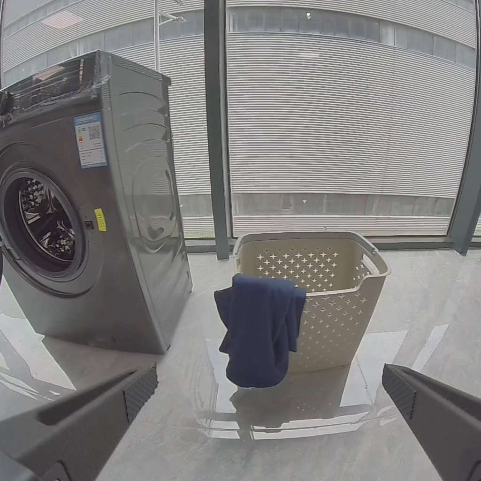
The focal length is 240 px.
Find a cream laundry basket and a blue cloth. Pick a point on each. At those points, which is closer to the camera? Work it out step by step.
Cream laundry basket: pixel (339, 268), depth ≈ 76.9 cm
Blue cloth: pixel (261, 310), depth ≈ 49.1 cm
Compare the depths: 49.1 < 76.9
Closer: blue cloth
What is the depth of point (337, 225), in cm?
137.7
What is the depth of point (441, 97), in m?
1.032
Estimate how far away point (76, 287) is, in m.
0.588
